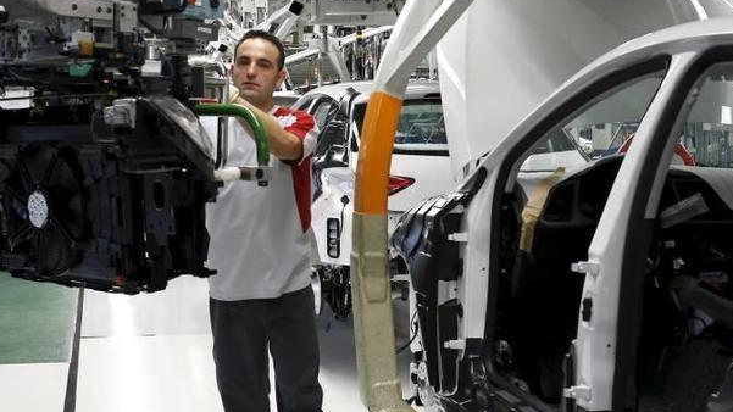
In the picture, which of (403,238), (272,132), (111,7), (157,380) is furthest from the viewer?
(157,380)

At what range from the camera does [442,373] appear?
3.54m

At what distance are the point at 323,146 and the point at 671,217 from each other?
421 centimetres

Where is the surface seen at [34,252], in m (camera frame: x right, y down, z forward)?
(-0.99, 0.14, 2.84)

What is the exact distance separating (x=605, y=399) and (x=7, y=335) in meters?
5.49

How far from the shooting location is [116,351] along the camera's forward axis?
6289 millimetres

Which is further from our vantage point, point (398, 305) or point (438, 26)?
point (398, 305)

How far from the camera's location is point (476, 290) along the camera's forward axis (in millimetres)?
3385

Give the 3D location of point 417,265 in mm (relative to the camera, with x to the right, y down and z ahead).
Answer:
(187, 218, 3590)

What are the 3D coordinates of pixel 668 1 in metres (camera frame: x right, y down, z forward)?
(1.48, -1.00, 4.88)

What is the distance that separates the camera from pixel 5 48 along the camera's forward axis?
2447 mm

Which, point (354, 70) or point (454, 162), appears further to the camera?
point (354, 70)

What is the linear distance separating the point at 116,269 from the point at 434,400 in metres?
1.50

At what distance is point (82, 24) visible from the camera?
2.42 m

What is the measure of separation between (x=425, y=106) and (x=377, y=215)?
10.2 ft

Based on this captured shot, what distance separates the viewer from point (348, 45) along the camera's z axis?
1203 cm

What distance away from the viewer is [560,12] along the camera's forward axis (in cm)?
473

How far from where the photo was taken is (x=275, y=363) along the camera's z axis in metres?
3.67

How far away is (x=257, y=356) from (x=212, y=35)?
1313mm

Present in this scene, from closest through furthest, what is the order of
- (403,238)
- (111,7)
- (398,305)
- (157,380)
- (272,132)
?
(111,7)
(272,132)
(403,238)
(157,380)
(398,305)

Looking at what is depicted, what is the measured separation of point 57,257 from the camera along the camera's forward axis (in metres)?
2.79

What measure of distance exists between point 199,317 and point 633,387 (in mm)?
5230
